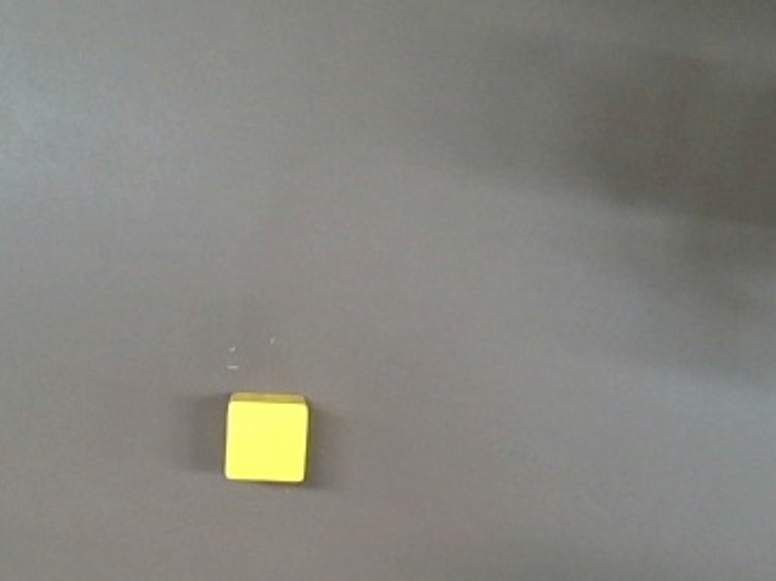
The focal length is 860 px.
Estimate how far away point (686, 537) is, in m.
0.589
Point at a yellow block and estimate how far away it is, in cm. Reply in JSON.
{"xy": [264, 444], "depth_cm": 53.5}
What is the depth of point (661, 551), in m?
0.590
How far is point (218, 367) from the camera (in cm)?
57.7
